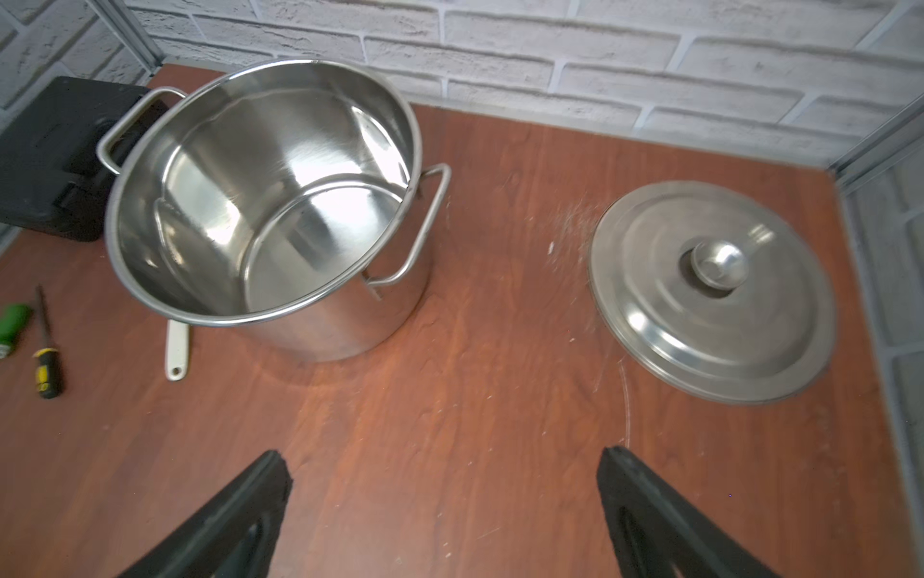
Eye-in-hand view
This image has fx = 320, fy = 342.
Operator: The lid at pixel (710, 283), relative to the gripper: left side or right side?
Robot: Right.
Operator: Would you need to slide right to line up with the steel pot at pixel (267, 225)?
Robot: no
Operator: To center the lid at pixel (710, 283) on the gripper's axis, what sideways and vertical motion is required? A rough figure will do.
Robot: It's 11 inches right and 3 inches down in the gripper's frame.
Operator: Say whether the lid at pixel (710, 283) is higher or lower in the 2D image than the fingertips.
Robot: In the 2D image, the lid at pixel (710, 283) appears higher than the fingertips.
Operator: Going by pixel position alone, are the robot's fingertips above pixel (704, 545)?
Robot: Yes.
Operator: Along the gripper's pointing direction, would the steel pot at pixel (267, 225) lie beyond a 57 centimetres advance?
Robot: no
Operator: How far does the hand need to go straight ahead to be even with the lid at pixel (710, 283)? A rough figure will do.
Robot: Still 10 inches.
